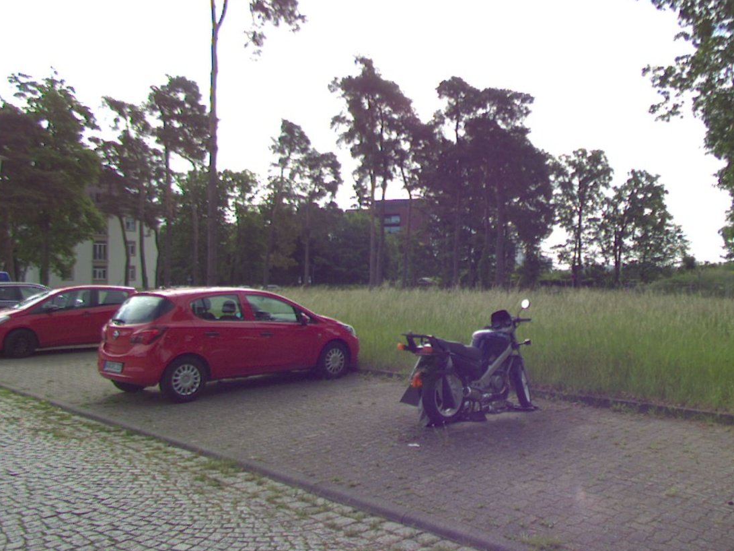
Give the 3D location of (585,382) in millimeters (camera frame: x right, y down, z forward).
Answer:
(2858, 1359, 8494)

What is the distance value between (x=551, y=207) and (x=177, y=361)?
51.2 m

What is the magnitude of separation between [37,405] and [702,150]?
26769mm

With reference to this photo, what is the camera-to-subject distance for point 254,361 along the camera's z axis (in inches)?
386

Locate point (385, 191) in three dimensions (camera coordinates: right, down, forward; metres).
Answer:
(1.72, -6.86, 56.48)

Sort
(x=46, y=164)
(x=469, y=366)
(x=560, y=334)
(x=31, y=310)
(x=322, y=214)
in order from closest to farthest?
(x=469, y=366) < (x=560, y=334) < (x=31, y=310) < (x=46, y=164) < (x=322, y=214)

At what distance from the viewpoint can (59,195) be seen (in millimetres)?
49863

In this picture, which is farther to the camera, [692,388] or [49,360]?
[49,360]

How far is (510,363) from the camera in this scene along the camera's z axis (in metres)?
7.58

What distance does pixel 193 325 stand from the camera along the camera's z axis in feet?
30.6

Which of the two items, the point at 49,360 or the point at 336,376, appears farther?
the point at 49,360

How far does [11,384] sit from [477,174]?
56230 millimetres

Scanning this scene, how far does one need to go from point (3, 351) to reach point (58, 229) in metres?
48.1

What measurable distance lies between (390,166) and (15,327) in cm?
4549

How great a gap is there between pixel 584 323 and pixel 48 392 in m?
7.99

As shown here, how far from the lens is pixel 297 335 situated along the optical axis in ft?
33.8

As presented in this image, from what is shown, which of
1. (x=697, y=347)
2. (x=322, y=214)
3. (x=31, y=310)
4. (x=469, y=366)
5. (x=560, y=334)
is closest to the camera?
(x=469, y=366)

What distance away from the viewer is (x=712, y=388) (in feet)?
25.1

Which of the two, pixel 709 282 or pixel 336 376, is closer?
pixel 336 376

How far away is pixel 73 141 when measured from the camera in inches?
2347

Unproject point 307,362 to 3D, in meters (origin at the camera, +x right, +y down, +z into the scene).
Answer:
(-0.89, 1.28, 10.46)

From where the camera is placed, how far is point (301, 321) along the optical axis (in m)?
10.3

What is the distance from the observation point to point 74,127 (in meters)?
60.8
